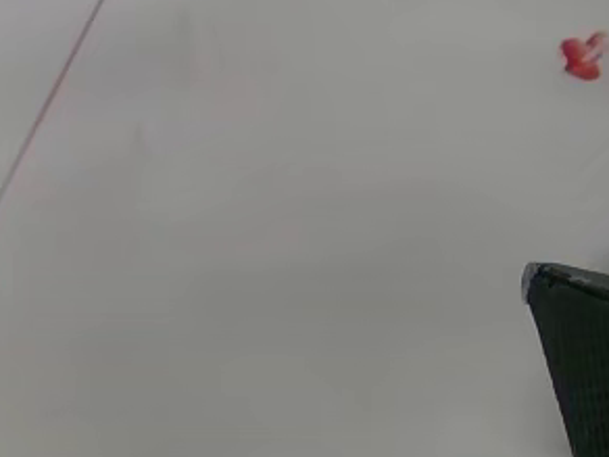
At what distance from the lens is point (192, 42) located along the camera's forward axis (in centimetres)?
21.3

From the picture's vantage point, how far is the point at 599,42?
190mm

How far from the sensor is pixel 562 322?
0.327 ft

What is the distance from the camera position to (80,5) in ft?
0.755

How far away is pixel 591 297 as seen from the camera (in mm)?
93

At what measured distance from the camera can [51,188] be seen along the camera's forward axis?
0.196 meters

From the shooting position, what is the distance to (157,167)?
19.3cm

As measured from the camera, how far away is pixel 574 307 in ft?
0.317

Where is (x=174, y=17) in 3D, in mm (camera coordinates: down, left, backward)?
(-57, 35, -219)

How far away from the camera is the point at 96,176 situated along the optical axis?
19.5 centimetres
